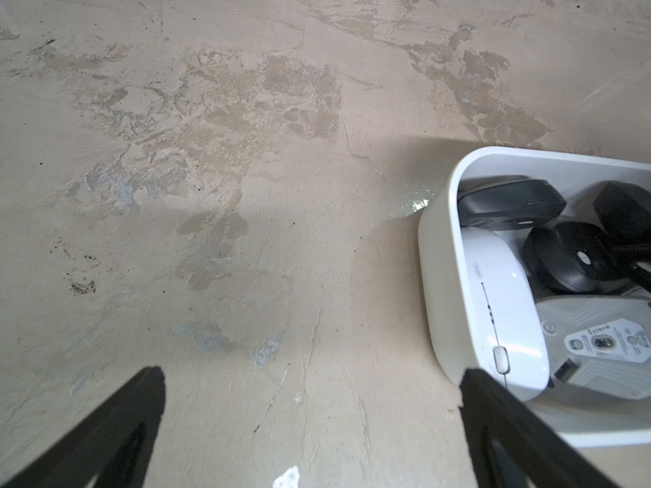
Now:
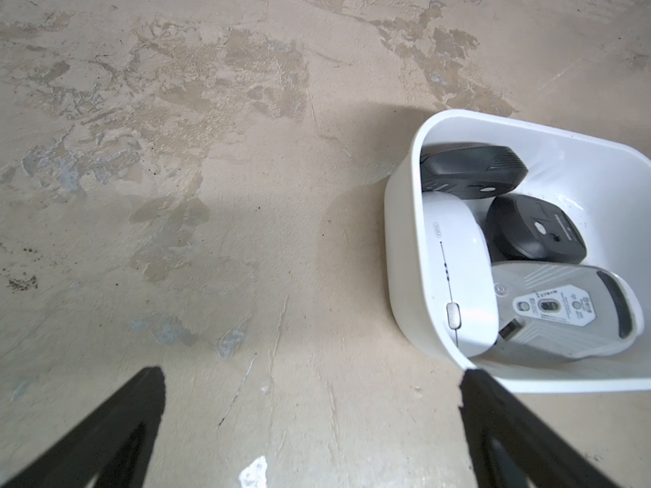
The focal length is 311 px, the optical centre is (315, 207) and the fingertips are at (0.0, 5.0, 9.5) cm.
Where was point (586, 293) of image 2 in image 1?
[640, 326]
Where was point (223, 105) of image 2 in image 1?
[261, 126]
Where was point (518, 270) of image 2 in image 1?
[566, 306]
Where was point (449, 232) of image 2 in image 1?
[490, 270]
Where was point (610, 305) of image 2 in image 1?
out of view
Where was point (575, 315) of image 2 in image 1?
[632, 351]
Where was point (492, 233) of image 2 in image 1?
[533, 266]
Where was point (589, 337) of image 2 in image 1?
[650, 375]
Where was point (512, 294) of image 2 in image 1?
[563, 332]
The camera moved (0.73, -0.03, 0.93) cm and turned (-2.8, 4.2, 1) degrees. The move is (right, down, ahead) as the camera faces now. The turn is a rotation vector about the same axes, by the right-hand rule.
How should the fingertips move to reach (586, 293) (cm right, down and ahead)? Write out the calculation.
In image 1: (640, 326)
Lens distortion: small
Corrected for the turn = (640, 326) rotated by (2.8, -4.2, -1) degrees = (593, 296)
Disparity in x = 593 − 586 = 7 px, too small to triangulate
Depth ≈ 20.6 cm
Right of the camera ≈ 18.0 cm
Down from the camera ≈ 5.3 cm
From the fingertips = (right, down, depth) − fingertips = (18.0, 5.3, 20.6) − (0.0, 5.0, 9.5) = (18.0, 0.3, 11.1) cm
Is that point where the fingertips would close? no
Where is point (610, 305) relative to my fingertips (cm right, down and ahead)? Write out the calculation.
In image 1: out of view, so can't triangulate
Depth ≈ 20.0 cm
Right of the camera ≈ 19.1 cm
Down from the camera ≈ 5.9 cm
From the fingertips = (right, down, depth) − fingertips = (19.1, 5.9, 20.0) − (0.0, 5.0, 9.5) = (19.1, 0.9, 10.5) cm
Is that point where the fingertips would close? no
